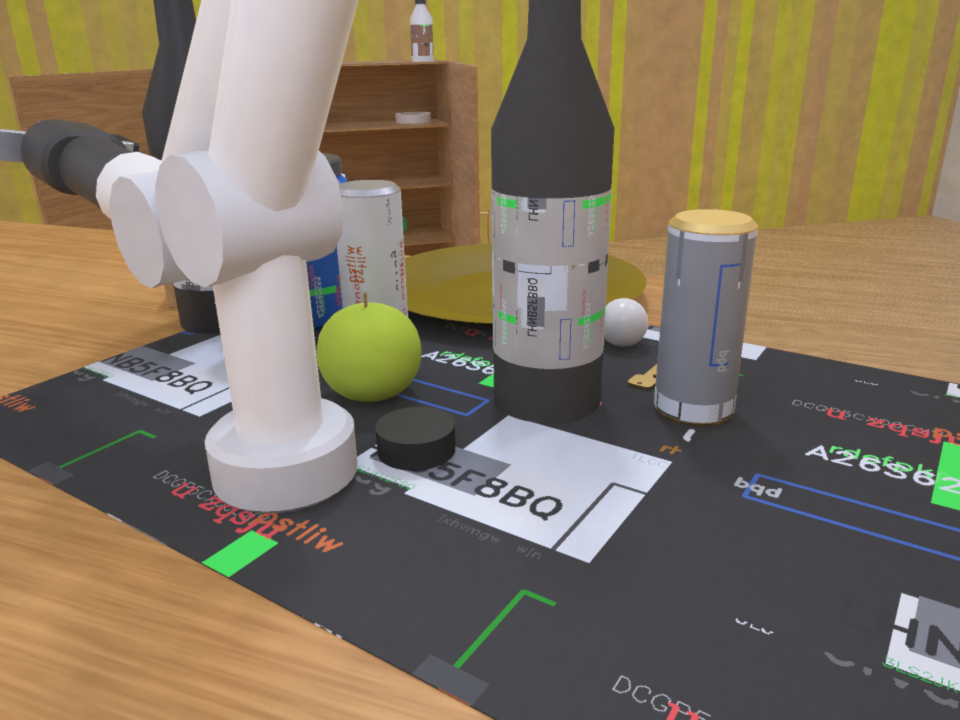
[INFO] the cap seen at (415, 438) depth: 45 cm.
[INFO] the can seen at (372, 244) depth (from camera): 58 cm.
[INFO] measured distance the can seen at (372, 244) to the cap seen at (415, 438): 19 cm.
